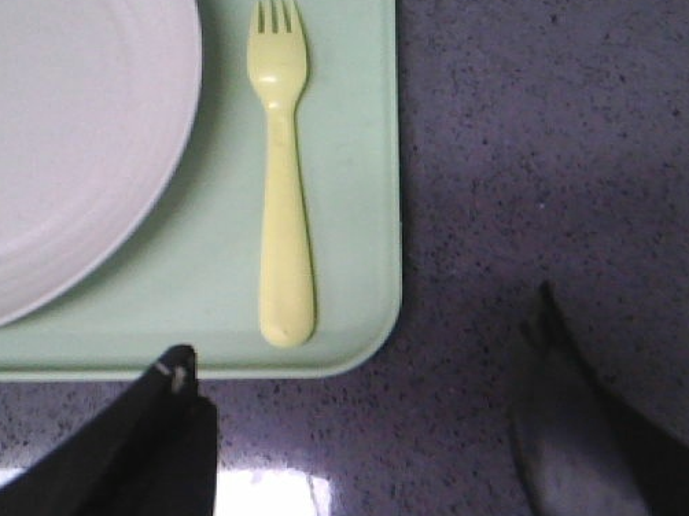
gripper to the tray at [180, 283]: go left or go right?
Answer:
left
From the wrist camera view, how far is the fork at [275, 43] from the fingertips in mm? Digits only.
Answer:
212
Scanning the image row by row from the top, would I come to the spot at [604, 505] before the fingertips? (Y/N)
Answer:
N.
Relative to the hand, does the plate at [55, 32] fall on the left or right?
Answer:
left
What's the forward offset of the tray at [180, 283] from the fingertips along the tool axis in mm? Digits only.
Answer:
155
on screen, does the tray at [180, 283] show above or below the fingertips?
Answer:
Above.
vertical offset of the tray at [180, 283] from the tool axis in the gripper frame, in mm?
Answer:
down: 59
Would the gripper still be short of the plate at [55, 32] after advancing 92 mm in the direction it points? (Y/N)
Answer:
Y.
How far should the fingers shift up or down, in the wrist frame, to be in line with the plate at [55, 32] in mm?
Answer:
up: 36
